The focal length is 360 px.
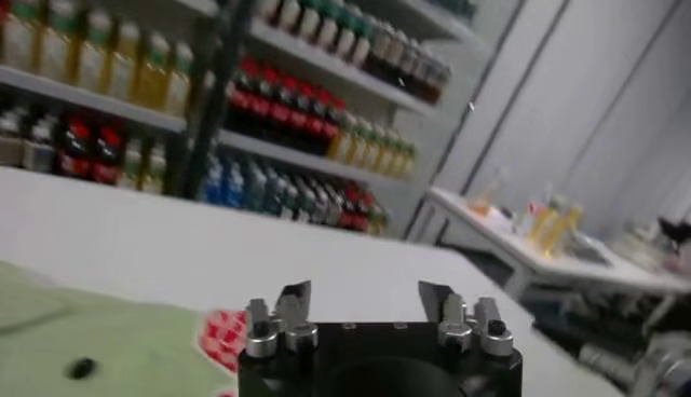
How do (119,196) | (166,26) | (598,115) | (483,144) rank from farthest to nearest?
1. (598,115)
2. (483,144)
3. (166,26)
4. (119,196)

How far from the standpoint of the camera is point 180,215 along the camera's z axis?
18.50 inches

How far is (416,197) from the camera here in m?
1.628

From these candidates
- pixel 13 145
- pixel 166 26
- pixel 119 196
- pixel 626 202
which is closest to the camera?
pixel 119 196

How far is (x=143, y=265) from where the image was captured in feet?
1.170

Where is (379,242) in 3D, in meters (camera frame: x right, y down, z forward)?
(0.065, 0.073, 0.688)

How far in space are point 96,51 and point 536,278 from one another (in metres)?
1.443

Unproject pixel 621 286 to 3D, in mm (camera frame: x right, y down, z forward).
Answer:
(1152, 342, 1473)

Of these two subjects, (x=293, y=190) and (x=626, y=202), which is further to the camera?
(x=626, y=202)

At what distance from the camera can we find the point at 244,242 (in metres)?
0.479

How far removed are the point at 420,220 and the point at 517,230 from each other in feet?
1.289

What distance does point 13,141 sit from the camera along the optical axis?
936 mm

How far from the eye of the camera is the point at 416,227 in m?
1.569

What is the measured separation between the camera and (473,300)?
0.633 metres

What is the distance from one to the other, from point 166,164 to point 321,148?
555mm

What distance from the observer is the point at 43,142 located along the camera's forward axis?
0.971 m

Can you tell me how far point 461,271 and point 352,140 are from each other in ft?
2.675

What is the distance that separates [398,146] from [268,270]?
47.36 inches

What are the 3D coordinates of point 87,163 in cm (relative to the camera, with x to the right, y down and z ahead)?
(-75.7, -12.0, 103.7)

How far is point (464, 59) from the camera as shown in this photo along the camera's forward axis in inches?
60.02

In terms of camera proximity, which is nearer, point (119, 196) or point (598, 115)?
point (119, 196)

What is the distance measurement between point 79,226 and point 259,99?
0.914 m
